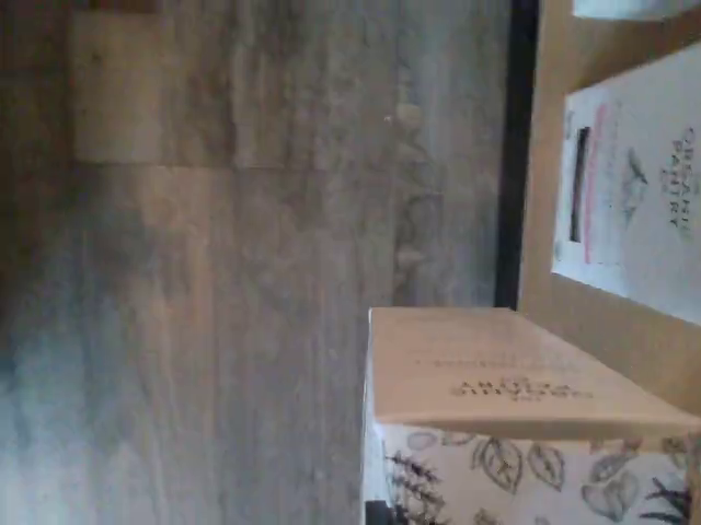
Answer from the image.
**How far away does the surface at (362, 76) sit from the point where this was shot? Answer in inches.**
19.7 in from the camera.

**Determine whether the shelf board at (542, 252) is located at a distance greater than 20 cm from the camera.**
Yes

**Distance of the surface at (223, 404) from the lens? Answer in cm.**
It's roughly 52.8 cm from the lens.

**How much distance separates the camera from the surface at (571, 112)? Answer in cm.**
Its depth is about 43.3 cm.

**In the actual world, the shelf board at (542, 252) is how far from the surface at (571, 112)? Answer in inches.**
About 3.7 in.

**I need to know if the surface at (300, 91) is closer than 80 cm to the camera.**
Yes

